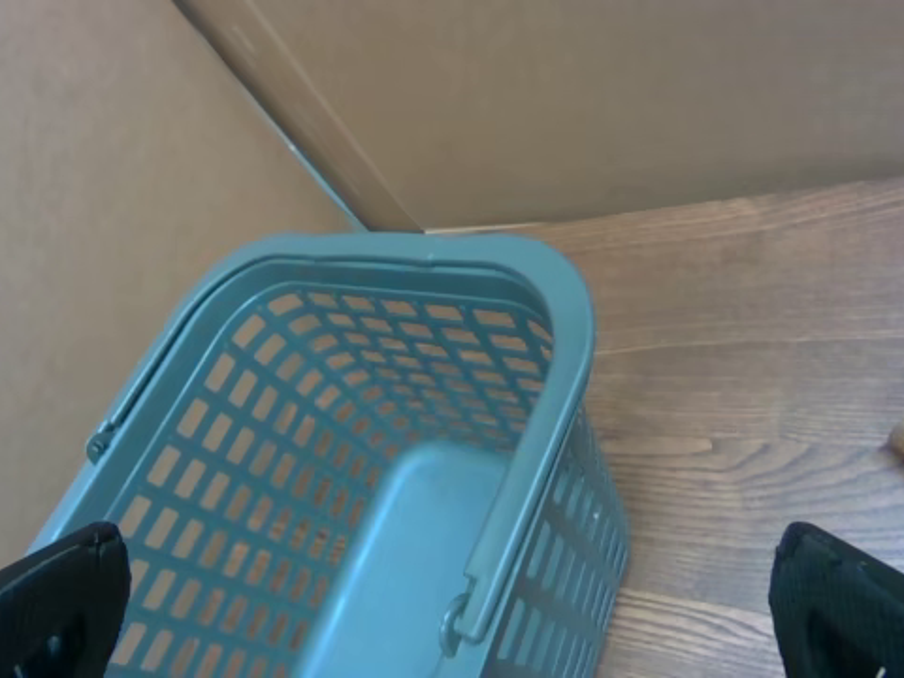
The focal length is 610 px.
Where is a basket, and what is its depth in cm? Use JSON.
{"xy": [345, 422], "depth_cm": 52.0}
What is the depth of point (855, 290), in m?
0.487
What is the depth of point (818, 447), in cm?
43.9
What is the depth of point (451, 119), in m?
0.661
